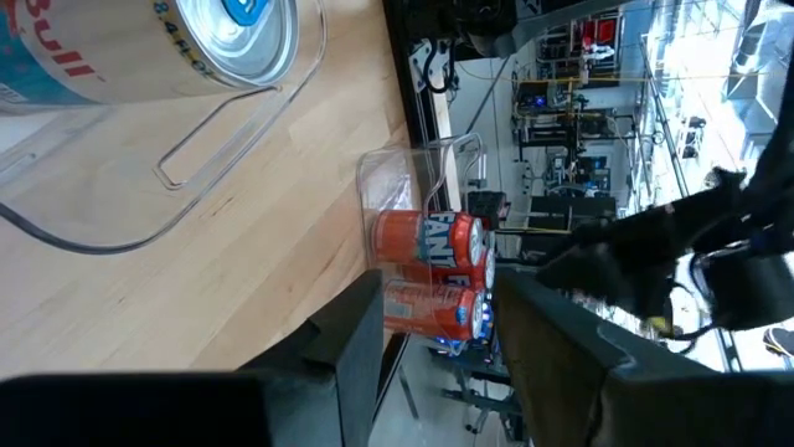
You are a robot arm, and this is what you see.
How far to go forward till I'm level with the red can at (437, 311)?

around 306mm

Is the red can at (437, 311) rightward of where the gripper currently is?

yes

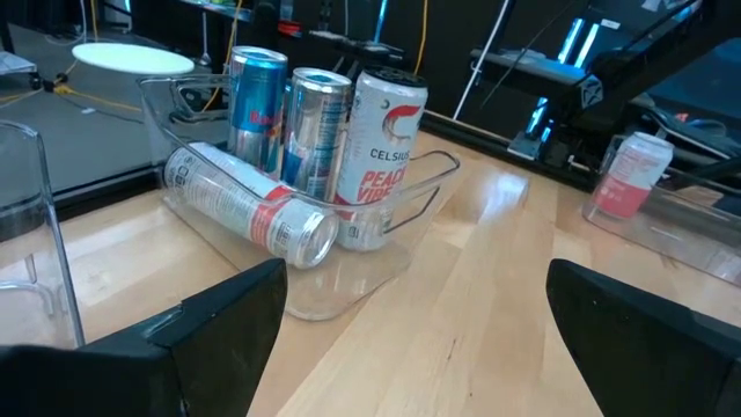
How far to go forward till I'm level with the white can at (290, 226)?

around 170mm

Is the white can at (290, 226) rightward of where the gripper currently is?

no

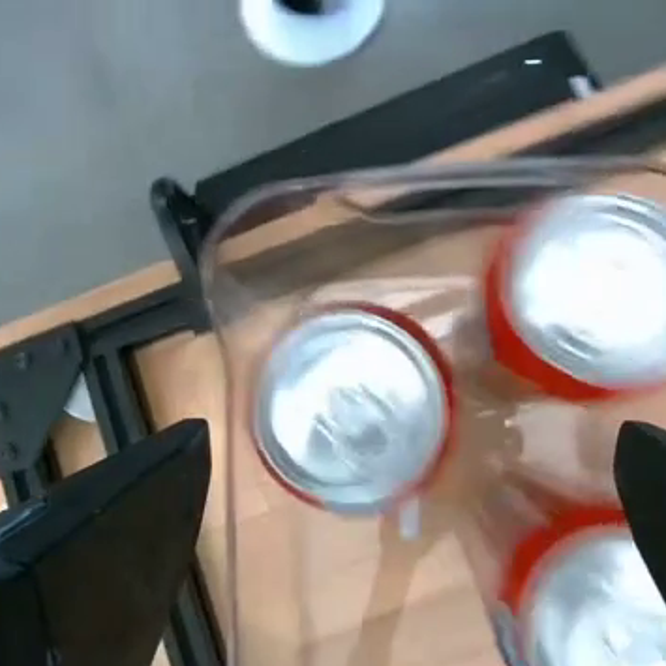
How far to go forward till I'm level with the silver can at (355, 391)?

around 84mm

Is the red cylindrical soda can at (597, 284) rightward of where the gripper currently is?

yes

